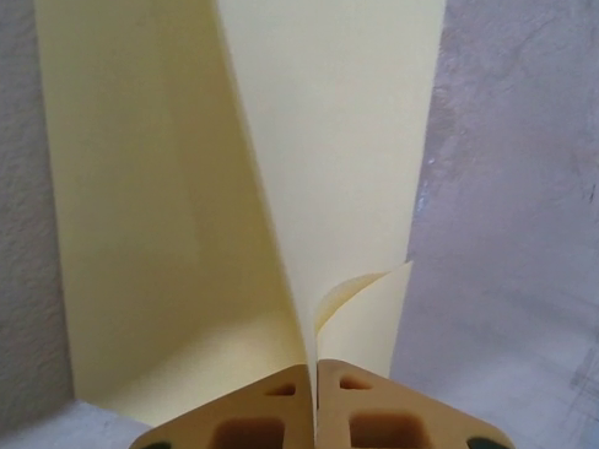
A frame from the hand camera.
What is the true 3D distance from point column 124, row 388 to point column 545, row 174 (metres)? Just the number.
0.193
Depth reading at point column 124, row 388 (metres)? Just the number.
0.093
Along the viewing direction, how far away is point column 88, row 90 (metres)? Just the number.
0.071
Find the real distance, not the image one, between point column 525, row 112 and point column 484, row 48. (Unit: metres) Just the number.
0.046
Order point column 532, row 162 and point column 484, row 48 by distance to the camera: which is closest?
point column 484, row 48
